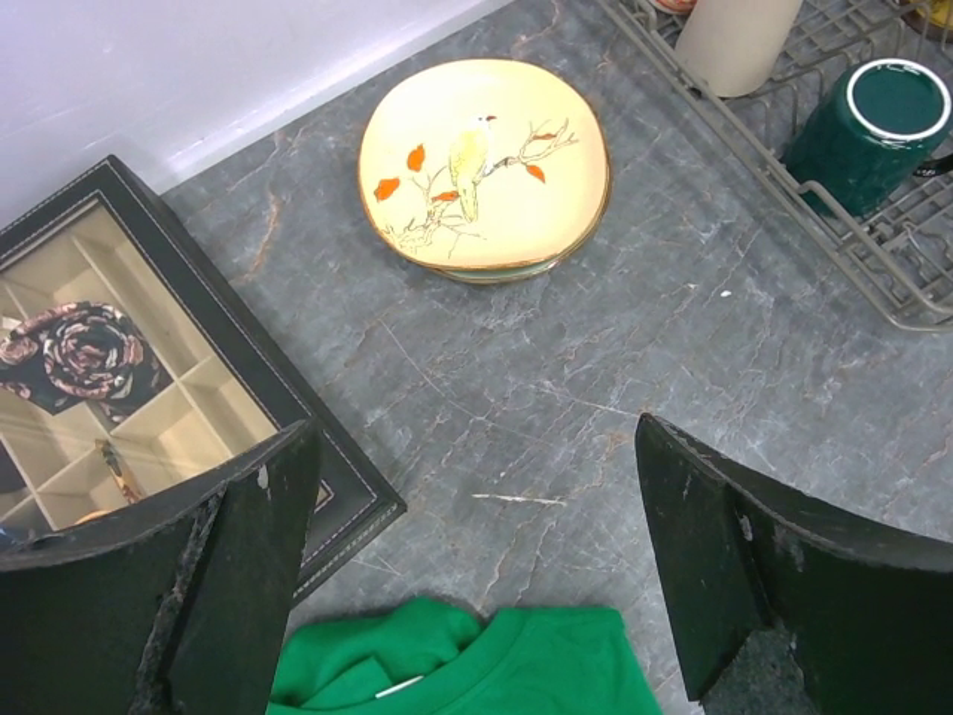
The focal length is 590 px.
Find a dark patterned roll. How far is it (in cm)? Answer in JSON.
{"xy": [75, 350], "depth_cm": 39.7}
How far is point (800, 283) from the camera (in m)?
0.47
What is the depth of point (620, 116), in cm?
51.8
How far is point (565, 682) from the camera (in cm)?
37.1
